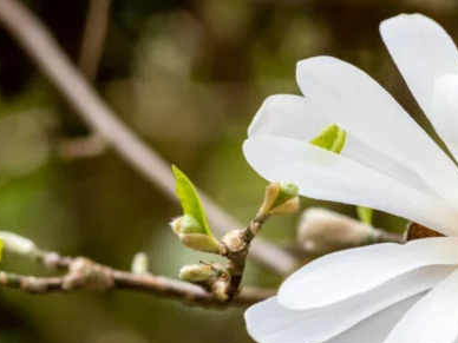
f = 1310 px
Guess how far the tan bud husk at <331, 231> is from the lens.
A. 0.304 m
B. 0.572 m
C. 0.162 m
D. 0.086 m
A
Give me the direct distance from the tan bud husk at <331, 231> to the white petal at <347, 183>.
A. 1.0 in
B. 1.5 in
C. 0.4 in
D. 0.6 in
B
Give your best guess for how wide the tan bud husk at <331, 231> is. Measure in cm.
0.9 cm
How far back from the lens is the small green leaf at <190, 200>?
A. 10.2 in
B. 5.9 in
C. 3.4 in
A
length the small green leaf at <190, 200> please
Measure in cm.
1.5 cm
